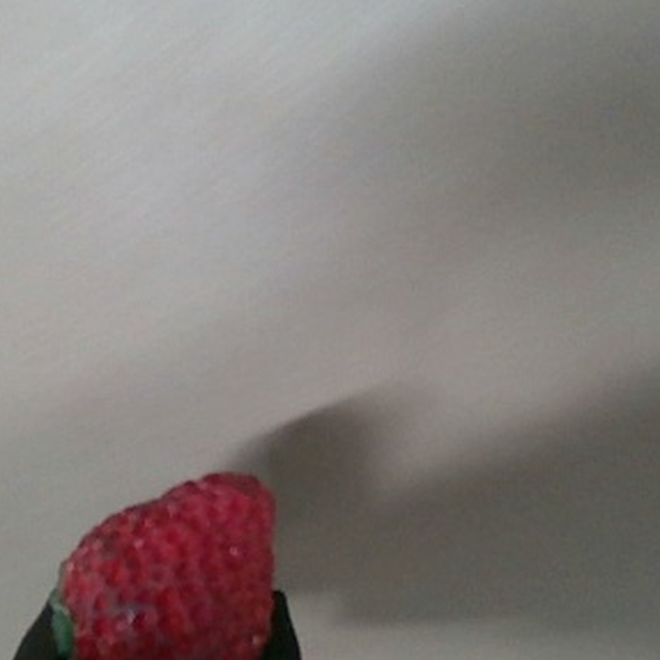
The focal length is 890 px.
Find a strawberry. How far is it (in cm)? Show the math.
Pixel: (162, 603)
Edges: (53, 598), (272, 604)
Size in pixels = √((272 − 53)² + (604 − 598)²) = 219 px
True size ≈ 3.4 cm
Depth = focal length × true size ÷ size in pixels = 890 × 3.4 ÷ 219 = 13.8 cm
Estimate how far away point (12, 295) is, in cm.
17.9
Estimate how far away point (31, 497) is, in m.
0.192
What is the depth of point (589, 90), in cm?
13.9
